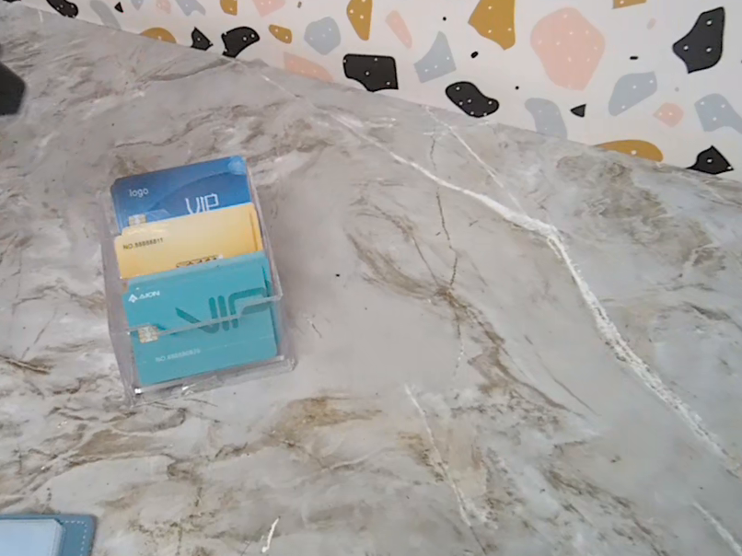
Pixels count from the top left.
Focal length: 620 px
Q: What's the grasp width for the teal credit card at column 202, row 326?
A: I'd estimate 6.2 cm.
